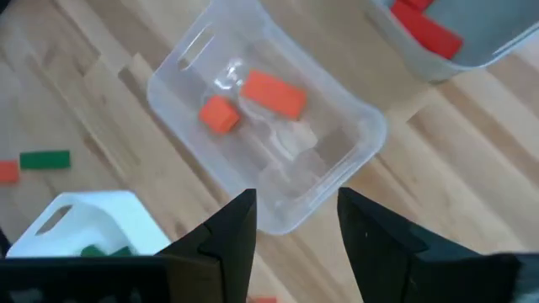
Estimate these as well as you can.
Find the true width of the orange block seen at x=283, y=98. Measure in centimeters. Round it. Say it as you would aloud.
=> three centimetres
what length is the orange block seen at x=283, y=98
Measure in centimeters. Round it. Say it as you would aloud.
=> seven centimetres
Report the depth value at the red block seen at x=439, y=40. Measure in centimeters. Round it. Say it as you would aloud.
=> twenty-six centimetres
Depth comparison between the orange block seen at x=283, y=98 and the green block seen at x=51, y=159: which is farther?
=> the green block
